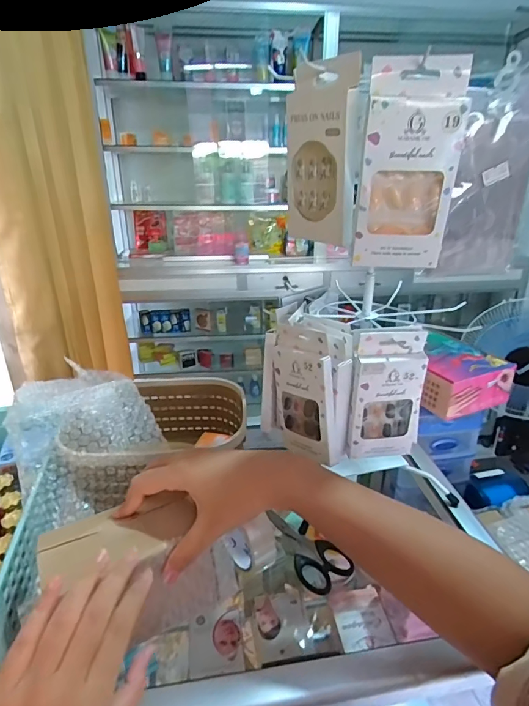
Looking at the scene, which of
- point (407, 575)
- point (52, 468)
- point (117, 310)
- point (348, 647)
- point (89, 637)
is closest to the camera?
point (89, 637)

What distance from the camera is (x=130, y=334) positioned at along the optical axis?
2224 mm

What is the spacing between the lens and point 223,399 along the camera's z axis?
585 mm

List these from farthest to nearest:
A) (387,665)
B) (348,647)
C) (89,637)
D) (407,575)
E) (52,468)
1. (348,647)
2. (52,468)
3. (387,665)
4. (407,575)
5. (89,637)

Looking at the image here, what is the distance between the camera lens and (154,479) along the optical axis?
1.165 ft

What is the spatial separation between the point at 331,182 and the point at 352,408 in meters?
0.218

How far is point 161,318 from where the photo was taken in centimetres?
186.6

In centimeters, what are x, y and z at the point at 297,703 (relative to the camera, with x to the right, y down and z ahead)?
(2.7, 28.3, 33.8)

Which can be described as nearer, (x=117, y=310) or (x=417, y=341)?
(x=417, y=341)

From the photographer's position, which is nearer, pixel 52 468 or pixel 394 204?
pixel 394 204

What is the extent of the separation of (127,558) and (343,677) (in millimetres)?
207

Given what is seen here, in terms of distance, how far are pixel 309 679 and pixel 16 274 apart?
1025mm

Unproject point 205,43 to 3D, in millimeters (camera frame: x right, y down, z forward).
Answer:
(-239, -1255, 1699)

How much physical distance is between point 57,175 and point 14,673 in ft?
4.139

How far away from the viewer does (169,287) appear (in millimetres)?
1904

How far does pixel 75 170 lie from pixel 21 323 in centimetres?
54.2

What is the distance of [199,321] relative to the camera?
1968mm

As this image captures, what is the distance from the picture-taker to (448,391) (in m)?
0.616

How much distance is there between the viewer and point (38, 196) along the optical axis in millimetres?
1006

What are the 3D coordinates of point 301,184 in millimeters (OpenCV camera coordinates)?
(33, -152, 378)

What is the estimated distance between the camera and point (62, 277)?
3.796 ft

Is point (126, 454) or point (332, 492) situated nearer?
point (332, 492)

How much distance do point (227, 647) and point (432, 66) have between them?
0.660 meters
